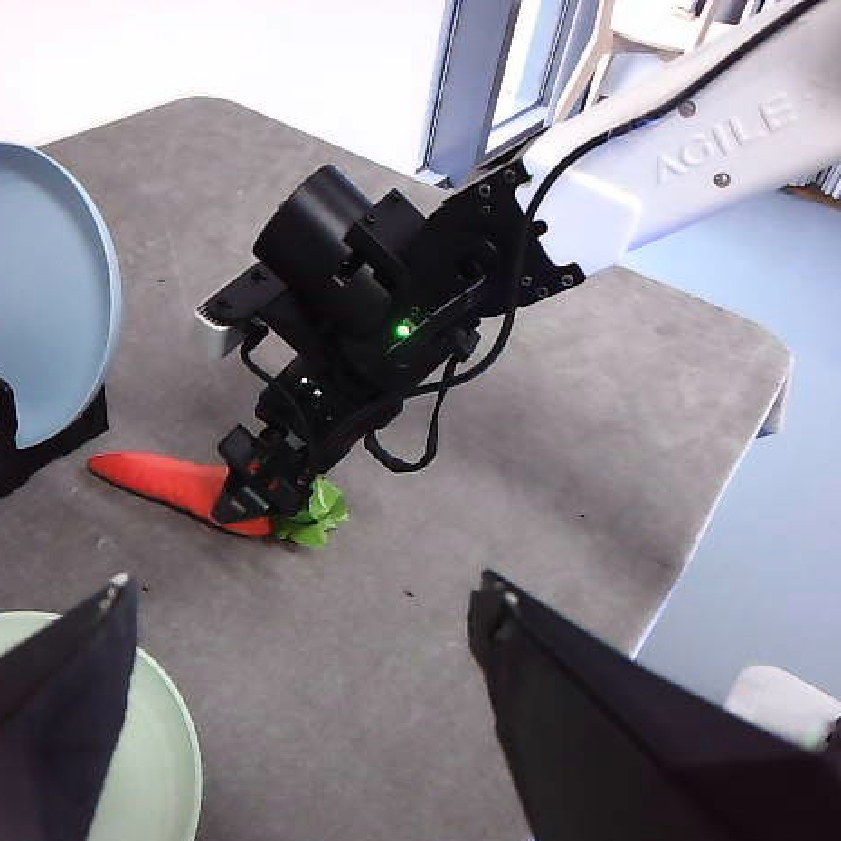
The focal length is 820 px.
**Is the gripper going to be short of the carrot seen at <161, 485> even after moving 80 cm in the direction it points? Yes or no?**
no

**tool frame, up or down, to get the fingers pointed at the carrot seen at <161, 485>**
down

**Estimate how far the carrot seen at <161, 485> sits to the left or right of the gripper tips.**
left: 9.7 cm

